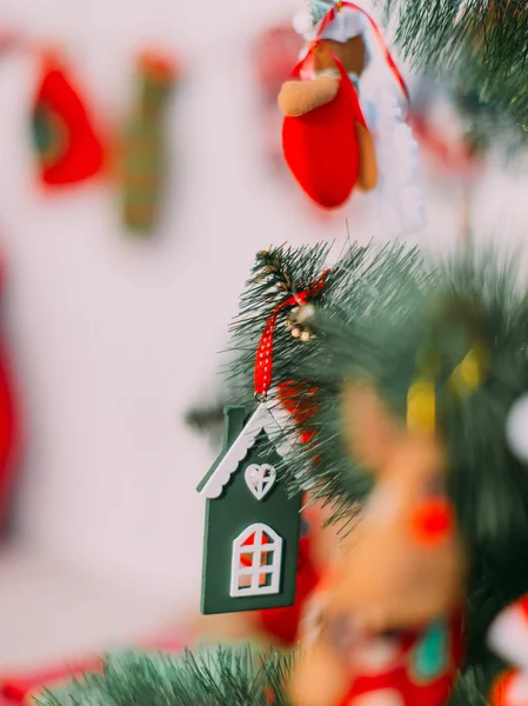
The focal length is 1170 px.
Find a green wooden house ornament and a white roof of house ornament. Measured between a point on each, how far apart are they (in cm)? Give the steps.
Green wooden house ornament: pixel (249, 520), depth ≈ 49.5 cm
White roof of house ornament: pixel (245, 446), depth ≈ 49.0 cm
Gap across the image ≈ 3.2 cm
Depth gap = 49.5 - 49.0 = 0.5 cm
Distance = √(gap across the image² + depth gap²) = √(3.2² + 0.5²) = 3.2 cm
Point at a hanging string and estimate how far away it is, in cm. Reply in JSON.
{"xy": [271, 333], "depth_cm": 47.3}
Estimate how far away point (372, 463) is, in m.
0.440
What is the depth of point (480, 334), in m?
0.431
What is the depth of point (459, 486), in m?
0.427
